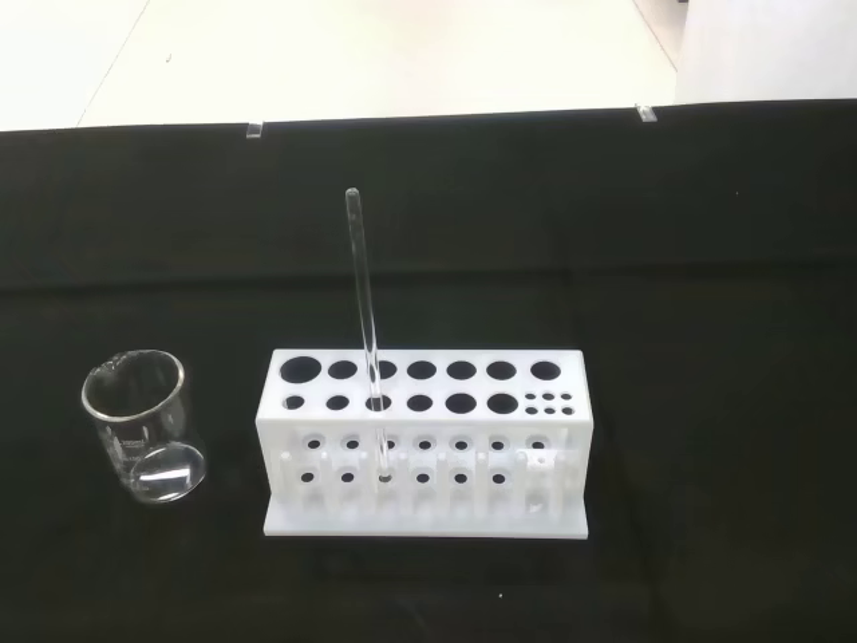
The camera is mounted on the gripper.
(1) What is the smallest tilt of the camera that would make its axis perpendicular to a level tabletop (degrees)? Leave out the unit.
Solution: 49
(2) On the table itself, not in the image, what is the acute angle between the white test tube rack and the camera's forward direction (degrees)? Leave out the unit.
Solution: 87
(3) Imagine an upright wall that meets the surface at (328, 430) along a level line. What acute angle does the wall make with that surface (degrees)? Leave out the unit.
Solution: 6
